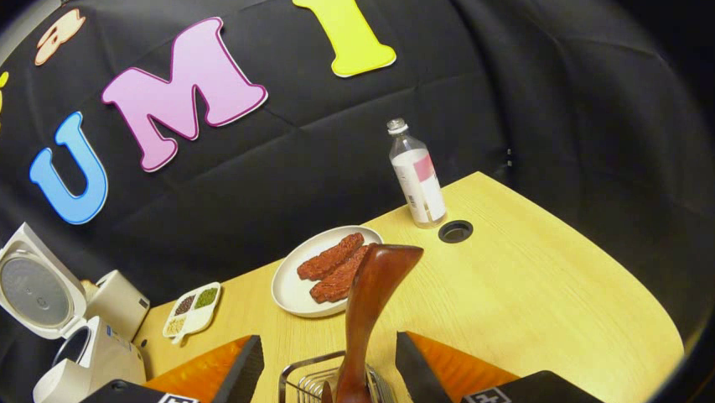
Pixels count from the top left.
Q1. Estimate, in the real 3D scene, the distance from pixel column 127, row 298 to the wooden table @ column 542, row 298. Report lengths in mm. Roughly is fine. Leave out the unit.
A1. 864

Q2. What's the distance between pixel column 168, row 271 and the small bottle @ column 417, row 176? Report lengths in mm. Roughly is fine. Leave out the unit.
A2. 702

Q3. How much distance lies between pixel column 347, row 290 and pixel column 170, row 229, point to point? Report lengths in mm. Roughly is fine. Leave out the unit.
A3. 510

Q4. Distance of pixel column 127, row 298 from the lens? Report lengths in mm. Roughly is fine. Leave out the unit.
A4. 470

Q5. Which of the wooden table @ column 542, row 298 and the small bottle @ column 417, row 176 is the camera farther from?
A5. small bottle

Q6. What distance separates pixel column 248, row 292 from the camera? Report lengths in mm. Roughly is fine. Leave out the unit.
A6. 455

